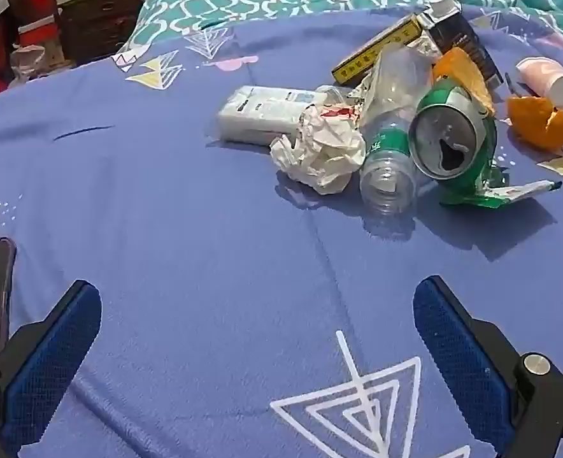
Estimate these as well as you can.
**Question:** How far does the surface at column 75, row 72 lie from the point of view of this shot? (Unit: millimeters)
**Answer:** 552 mm

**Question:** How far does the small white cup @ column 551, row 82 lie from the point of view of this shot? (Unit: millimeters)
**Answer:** 383 mm

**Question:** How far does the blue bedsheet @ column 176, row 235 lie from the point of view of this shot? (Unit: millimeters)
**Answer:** 287 mm

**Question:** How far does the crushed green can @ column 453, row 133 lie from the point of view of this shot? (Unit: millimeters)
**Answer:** 242 mm

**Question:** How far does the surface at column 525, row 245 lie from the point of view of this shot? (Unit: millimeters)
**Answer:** 263 mm

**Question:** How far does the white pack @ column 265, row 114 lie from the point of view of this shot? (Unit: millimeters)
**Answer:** 340 mm

